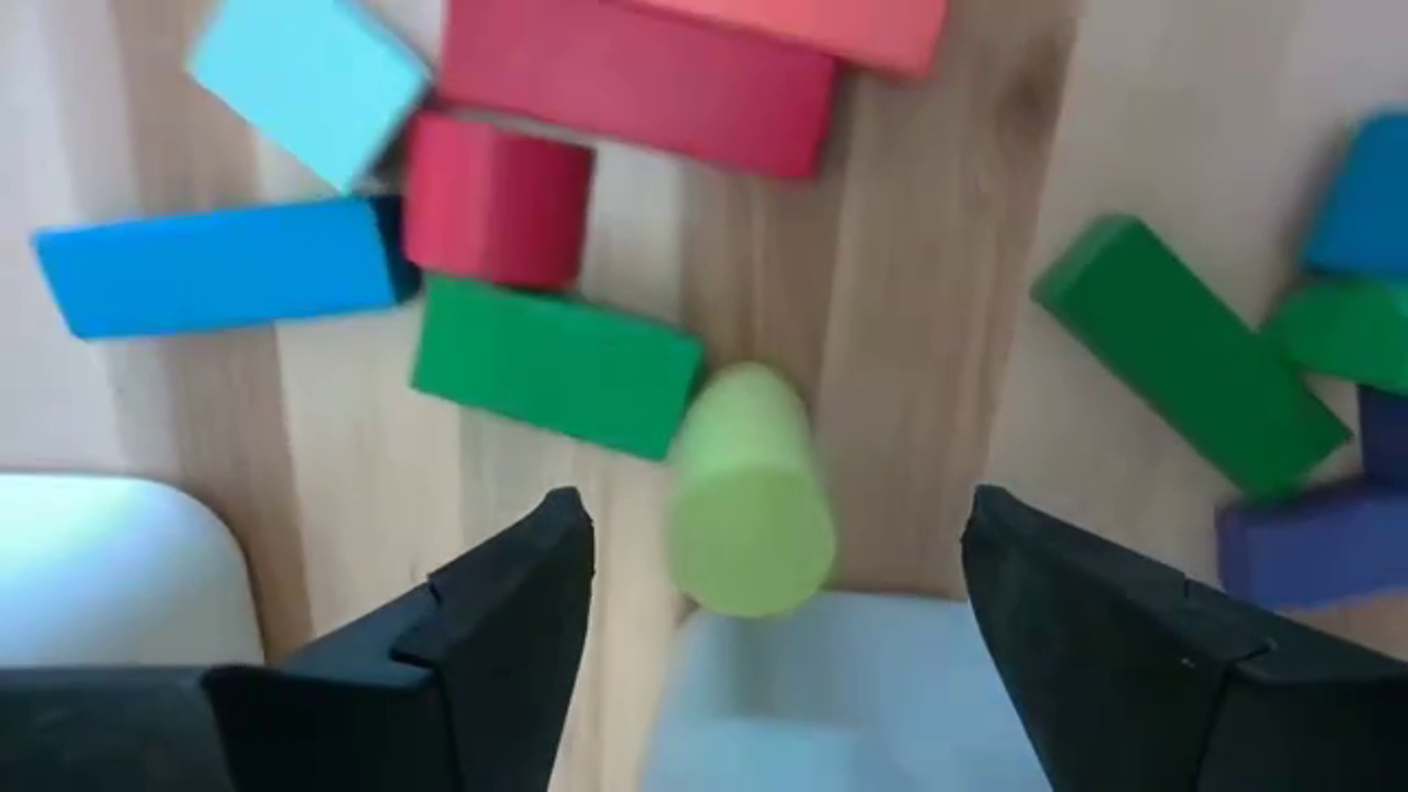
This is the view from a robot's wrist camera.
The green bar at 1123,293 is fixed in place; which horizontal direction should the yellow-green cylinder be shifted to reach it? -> right
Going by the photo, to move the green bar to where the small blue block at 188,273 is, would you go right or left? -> left
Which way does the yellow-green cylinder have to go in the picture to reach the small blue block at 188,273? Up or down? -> up
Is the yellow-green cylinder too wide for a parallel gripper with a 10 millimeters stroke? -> yes
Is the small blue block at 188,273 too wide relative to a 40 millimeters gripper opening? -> no
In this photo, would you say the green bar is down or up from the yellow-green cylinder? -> up
